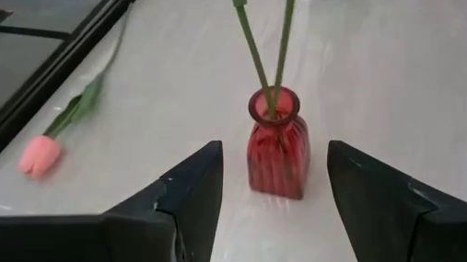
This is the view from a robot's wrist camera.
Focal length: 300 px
Along the approach direction, how far must the gripper still advance to reach the red vase at 277,144? Measure in cm. A rough figure will do. Answer in a sentence. -> For the fingertips to be even with the red vase at 277,144, the arm must advance 12cm.
hand lined up w/ the red vase at 277,144 to within 3cm? Answer yes or no. -> No.
